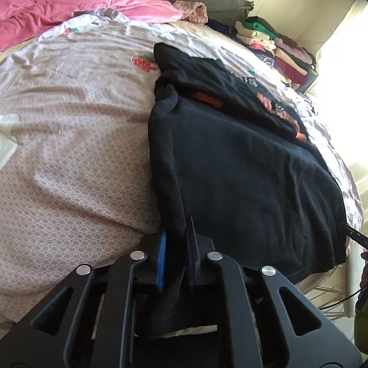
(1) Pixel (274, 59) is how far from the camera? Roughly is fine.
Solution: The camera is 128 cm from pixel (274, 59).
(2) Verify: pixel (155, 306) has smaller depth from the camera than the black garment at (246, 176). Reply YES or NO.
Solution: YES
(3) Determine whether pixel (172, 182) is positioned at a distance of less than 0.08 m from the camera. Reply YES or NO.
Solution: NO
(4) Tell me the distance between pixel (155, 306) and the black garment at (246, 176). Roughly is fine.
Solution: roughly 14 cm
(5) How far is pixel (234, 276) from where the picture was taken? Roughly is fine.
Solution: Its depth is about 6 cm.
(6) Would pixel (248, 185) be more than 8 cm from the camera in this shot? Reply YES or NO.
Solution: YES
